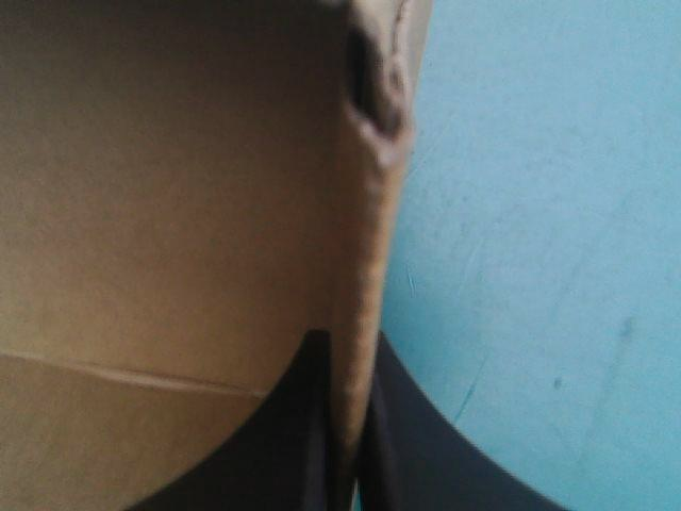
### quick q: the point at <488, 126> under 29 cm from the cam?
yes

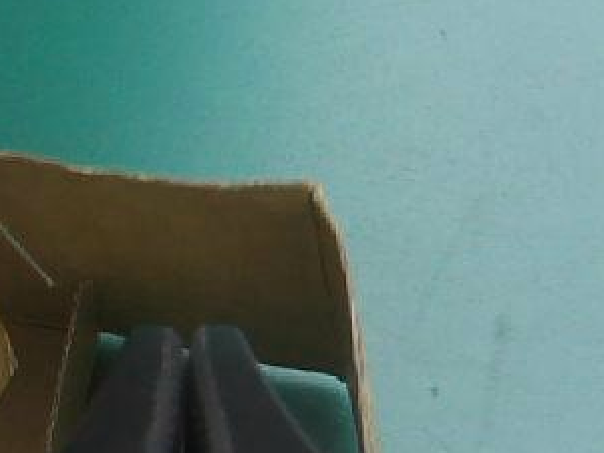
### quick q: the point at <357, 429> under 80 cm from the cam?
yes

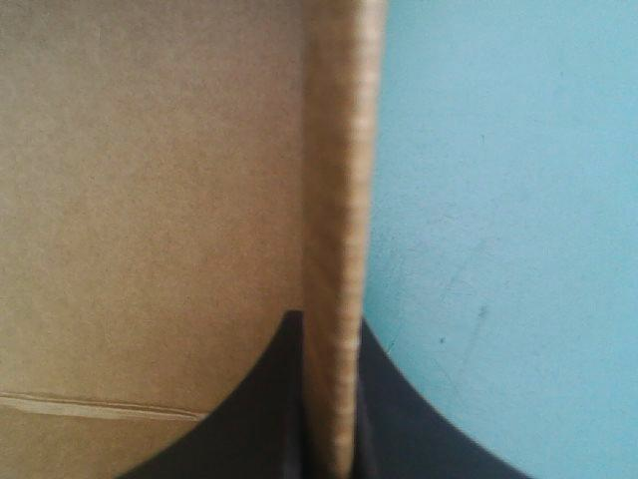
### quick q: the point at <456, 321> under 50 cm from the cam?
yes

